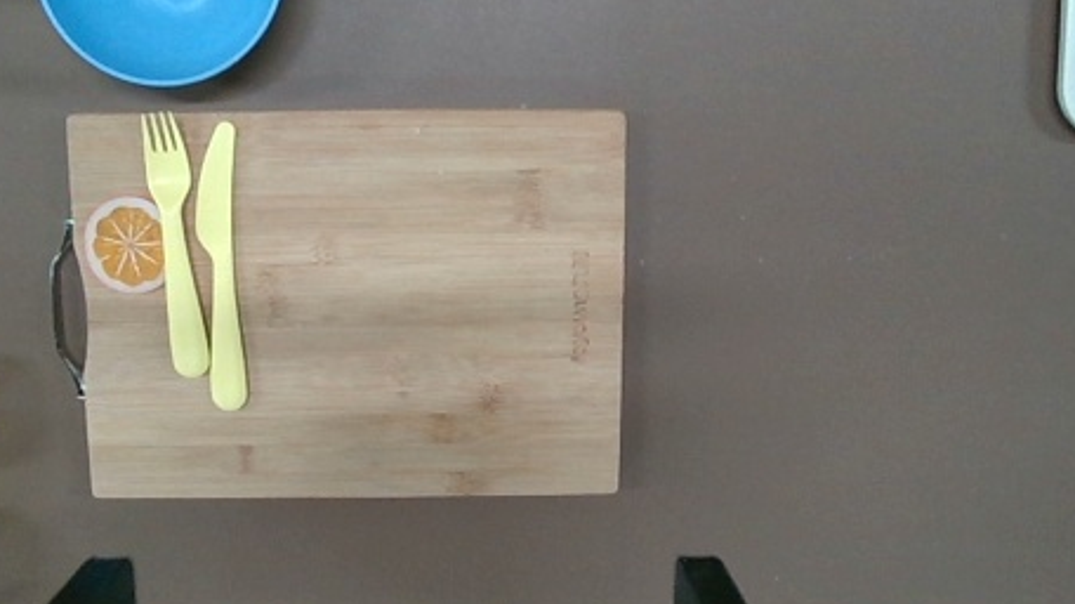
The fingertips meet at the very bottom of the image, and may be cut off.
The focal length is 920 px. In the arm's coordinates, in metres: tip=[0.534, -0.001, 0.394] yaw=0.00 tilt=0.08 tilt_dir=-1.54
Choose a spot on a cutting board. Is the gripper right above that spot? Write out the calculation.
Cutting board: at (434, 255)
Going straight down, the gripper lands at: (446, 226)
Offset right in the image ~ -0.007 m
Offset up in the image ~ -0.017 m
Image right, in the arm's axes = (cos(yaw), sin(yaw)) = (cos(0.00), sin(0.00)) = (1.000, 0.000)
Image up, in the arm's axes = (-sin(yaw), cos(yaw)) = (0.000, 1.000)
Move = offset right * image right + offset up * image up = -0.007 * (1.000, 0.000) + (-0.017) * (0.000, 1.000) = (-0.007, -0.017) m
New position = tip + move = (0.534, -0.001) + (-0.007, -0.017) = (0.527, -0.018) m
Length of the move = sqrt((-0.007)**2 + (-0.017)**2) = 0.018 m
Lined up (within 0.02 m)? 0.018 < 0.02, so yes
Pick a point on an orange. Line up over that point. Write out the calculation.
Orange: at (123, 234)
Going straight down, the gripper lands at: (446, 226)
Offset right in the image ~ -0.192 m
Offset up in the image ~ -0.001 m
Image right, in the arm's axes = (cos(yaw), sin(yaw)) = (cos(0.00), sin(0.00)) = (1.000, 0.000)
Image up, in the arm's axes = (-sin(yaw), cos(yaw)) = (0.000, 1.000)
Move = offset right * image right + offset up * image up = -0.192 * (1.000, 0.000) + (-0.001) * (0.000, 1.000) = (-0.192, -0.001) m
New position = tip + move = (0.534, -0.001) + (-0.192, -0.001) = (0.342, -0.002) m
Length of the move = sqrt((-0.192)**2 + (-0.001)**2) = 0.192 m
Already lined up (within 0.02 m)? 0.192 >= 0.02, so no
